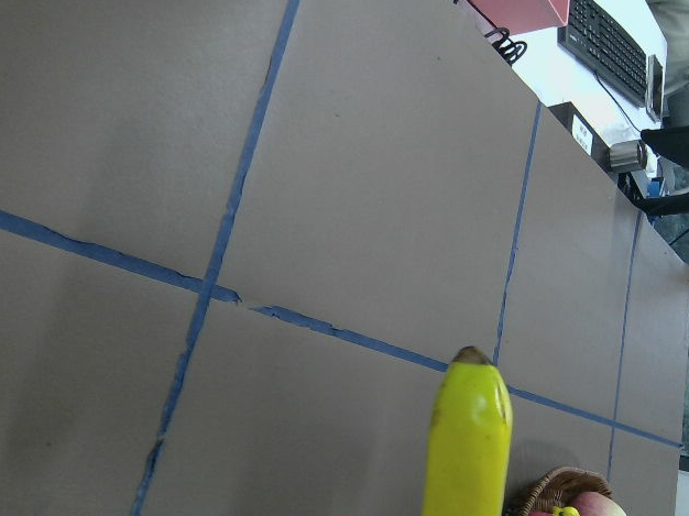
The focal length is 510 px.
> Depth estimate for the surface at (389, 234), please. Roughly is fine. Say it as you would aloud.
Fifty-one centimetres.
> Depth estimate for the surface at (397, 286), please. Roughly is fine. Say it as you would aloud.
Fifty-one centimetres.
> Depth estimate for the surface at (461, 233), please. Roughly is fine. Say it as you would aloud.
Fifty-nine centimetres.
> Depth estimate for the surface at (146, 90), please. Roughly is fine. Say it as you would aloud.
Thirty-five centimetres.
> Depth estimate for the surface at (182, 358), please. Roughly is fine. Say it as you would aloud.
Thirty-six centimetres.
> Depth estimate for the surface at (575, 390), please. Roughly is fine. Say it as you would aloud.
Seventy-seven centimetres.
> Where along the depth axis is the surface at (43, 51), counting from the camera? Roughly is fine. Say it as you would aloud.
Thirty-one centimetres.
